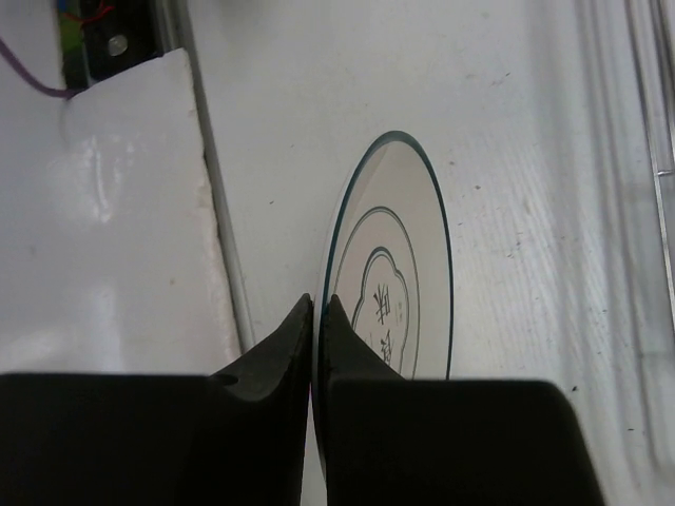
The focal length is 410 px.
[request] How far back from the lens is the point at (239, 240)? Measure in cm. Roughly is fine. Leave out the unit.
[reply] 32
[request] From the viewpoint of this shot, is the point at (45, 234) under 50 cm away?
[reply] yes
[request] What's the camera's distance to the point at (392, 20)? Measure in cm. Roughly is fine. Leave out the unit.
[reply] 31
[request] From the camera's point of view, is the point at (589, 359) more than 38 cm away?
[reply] no
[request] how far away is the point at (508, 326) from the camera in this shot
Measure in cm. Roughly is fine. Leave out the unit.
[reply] 27
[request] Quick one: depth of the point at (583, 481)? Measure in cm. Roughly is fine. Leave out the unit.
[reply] 3
